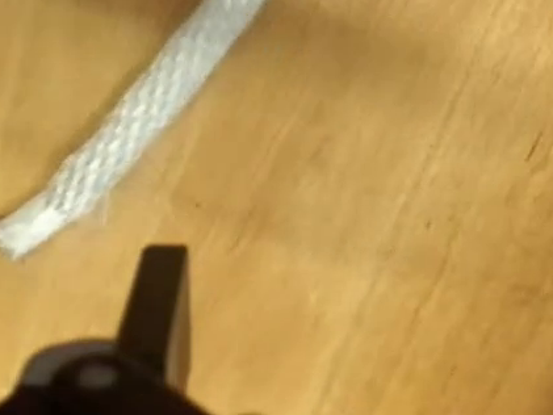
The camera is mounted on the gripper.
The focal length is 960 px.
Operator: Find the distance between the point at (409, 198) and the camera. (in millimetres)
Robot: ~349 mm
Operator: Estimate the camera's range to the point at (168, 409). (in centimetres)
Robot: ~10.9 cm
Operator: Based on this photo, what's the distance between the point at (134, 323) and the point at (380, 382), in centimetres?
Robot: ~25.6 cm
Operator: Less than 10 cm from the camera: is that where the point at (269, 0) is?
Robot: no
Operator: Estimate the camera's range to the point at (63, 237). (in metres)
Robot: ~0.330 m
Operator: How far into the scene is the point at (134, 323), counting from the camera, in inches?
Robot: ~5.2 in
